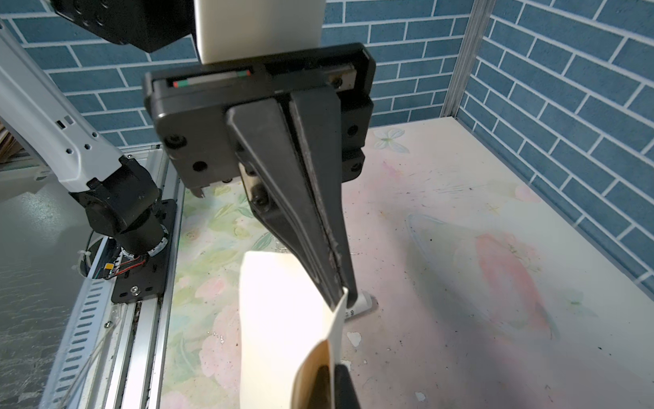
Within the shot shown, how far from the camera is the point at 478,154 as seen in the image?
2.157ft

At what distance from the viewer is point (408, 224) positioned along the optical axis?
1.653 ft

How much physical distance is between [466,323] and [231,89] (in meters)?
0.409

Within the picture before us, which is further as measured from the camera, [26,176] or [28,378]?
[26,176]

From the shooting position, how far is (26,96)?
288mm

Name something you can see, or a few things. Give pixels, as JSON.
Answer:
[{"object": "small white tube", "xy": [363, 304]}, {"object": "letter", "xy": [271, 339]}]

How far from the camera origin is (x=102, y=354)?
0.346 m

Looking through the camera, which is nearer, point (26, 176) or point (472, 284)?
point (472, 284)

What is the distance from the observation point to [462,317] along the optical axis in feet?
1.248

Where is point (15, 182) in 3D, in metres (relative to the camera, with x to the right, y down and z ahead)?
(-0.652, -0.041, 0.577)

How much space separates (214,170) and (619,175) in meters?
0.637

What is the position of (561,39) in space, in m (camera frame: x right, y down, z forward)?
(0.436, -0.287, 0.524)

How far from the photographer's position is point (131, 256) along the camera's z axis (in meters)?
0.432

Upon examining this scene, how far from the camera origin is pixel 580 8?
1.608 feet

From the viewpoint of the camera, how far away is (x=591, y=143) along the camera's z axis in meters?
0.493

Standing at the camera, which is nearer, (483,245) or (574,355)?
(574,355)

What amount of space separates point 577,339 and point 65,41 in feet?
3.133

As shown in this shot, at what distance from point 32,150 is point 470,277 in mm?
602
